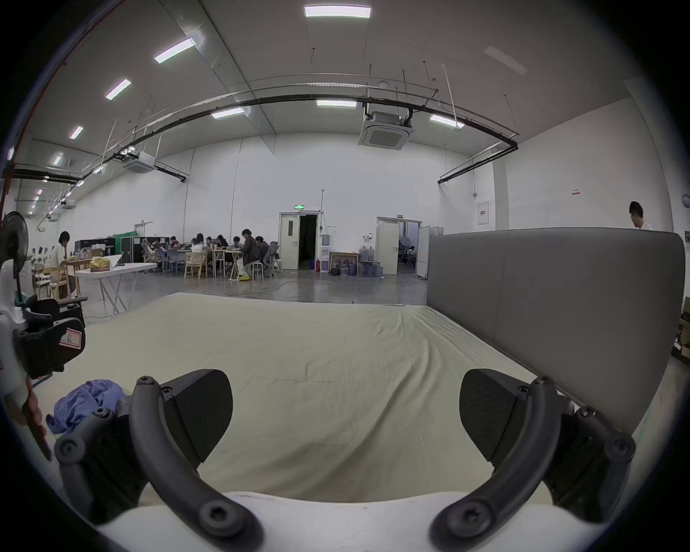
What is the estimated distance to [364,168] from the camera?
22.965 ft

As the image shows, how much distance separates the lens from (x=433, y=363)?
0.630 meters

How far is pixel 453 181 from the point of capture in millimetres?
7266

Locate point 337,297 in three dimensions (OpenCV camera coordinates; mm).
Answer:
(-153, 422, 4042)

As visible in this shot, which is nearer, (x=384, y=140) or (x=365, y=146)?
(x=384, y=140)

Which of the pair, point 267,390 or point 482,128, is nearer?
point 267,390

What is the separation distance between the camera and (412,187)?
7.221m

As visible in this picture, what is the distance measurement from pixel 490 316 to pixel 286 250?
23.601 feet

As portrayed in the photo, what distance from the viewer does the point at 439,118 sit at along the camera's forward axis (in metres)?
4.778

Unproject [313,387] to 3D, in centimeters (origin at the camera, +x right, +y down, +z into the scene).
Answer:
(-8.5, 30.4, 50.5)

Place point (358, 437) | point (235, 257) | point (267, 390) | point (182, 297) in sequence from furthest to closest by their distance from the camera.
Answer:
point (235, 257), point (182, 297), point (267, 390), point (358, 437)

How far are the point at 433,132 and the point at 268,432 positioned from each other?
28.283 ft

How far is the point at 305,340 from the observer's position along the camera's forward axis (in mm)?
799

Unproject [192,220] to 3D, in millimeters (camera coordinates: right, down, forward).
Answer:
(-6273, -2303, 6695)

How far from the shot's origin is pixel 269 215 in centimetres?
703.2

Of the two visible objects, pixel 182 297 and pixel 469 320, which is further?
pixel 182 297

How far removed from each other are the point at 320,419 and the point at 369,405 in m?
0.130

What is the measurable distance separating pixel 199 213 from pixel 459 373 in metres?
9.252

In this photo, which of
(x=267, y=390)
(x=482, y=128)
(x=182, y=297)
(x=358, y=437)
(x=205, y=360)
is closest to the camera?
(x=358, y=437)

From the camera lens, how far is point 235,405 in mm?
384

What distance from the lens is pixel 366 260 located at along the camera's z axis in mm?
6993

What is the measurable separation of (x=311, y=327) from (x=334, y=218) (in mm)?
6698

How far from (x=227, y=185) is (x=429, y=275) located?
8.247 metres
